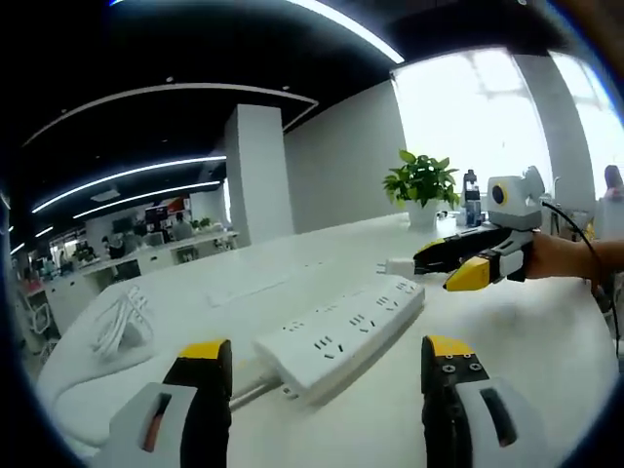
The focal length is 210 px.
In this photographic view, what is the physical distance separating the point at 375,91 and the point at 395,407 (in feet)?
10.082

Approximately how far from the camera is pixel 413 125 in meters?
1.962

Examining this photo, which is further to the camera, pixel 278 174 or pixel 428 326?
pixel 278 174

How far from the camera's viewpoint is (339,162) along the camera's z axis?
292.3 cm

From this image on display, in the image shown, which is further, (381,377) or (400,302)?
(400,302)

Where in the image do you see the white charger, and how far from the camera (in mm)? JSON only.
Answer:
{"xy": [398, 265], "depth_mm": 324}

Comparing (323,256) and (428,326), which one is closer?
(428,326)

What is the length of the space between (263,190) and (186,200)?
2834 millimetres

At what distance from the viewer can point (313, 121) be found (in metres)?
3.107

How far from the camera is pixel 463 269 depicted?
152 millimetres

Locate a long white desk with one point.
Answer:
(546,341)

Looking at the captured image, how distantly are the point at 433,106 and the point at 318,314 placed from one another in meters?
2.552

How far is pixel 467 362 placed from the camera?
0.066 meters

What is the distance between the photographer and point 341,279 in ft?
1.272

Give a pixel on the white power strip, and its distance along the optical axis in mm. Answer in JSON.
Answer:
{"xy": [341, 336], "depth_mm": 169}

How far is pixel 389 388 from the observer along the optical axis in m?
0.127

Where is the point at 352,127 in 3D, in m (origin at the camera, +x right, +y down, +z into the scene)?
(0.444, -1.685, 2.595)

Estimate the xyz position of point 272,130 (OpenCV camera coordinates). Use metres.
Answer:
(-0.743, -1.737, 2.722)

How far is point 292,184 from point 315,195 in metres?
0.674

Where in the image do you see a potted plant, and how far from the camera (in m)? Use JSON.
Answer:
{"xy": [423, 186], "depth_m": 0.784}

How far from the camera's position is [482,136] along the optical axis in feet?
4.624
